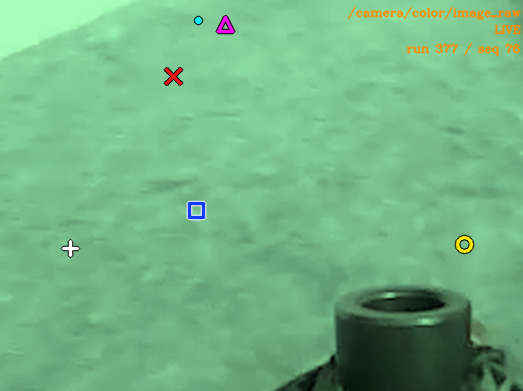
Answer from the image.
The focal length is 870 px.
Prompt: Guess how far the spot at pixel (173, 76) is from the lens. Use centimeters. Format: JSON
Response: {"answer_cm": 39.9}

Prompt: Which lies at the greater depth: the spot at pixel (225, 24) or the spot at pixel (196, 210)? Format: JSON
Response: {"answer": "spot at pixel (225, 24)"}

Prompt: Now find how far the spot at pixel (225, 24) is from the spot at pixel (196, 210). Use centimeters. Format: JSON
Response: {"answer_cm": 13.5}

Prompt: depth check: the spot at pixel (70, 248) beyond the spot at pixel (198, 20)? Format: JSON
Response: {"answer": false}

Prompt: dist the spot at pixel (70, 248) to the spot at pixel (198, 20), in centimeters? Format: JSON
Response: {"answer_cm": 15.7}

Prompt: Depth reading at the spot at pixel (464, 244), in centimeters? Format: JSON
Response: {"answer_cm": 26.9}

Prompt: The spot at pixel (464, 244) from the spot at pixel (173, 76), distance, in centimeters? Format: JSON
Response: {"answer_cm": 17.8}

